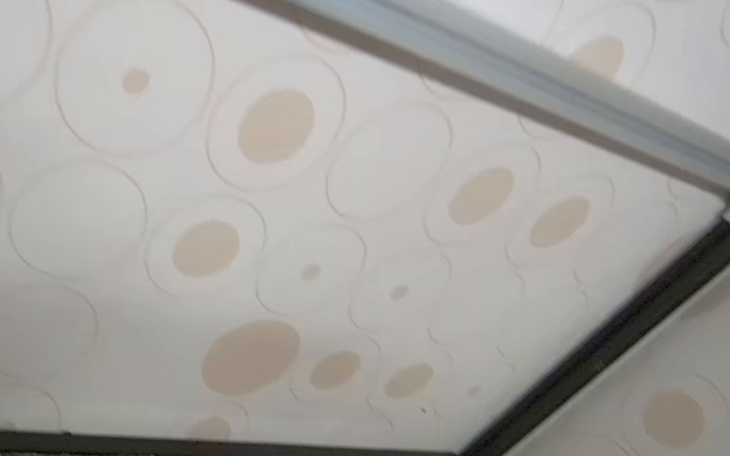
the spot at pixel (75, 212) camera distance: 16.9 in
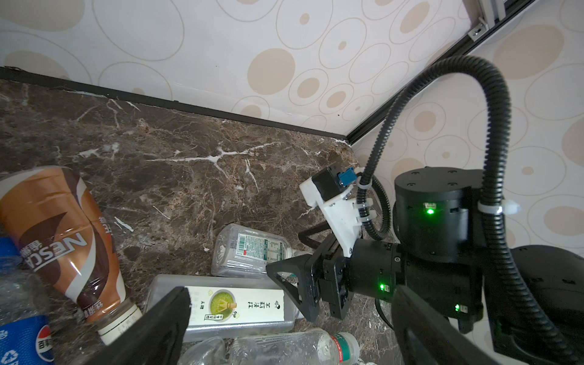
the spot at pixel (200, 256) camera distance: 11.3 in
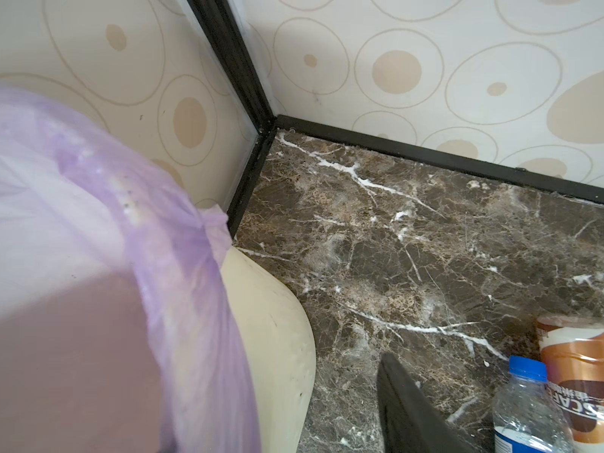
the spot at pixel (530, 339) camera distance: 11.3 in
